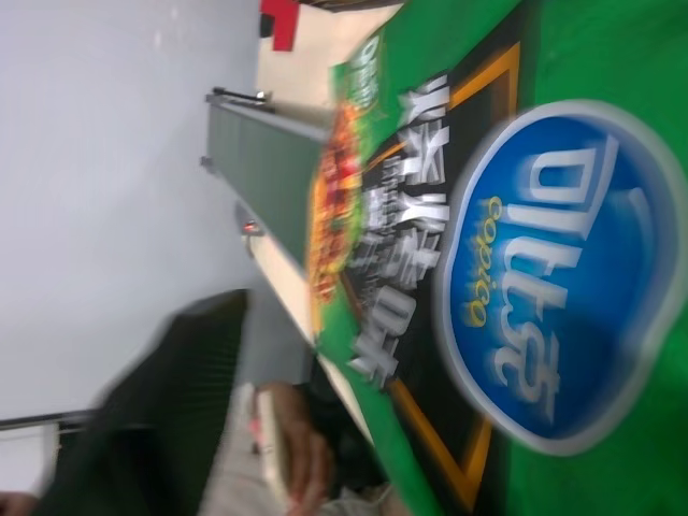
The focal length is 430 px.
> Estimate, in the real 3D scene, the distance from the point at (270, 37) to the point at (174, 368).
approximately 626 mm
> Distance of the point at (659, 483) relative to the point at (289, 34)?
approximately 547 mm
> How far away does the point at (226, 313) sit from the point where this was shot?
approximately 90 mm
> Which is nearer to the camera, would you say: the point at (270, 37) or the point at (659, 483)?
the point at (659, 483)
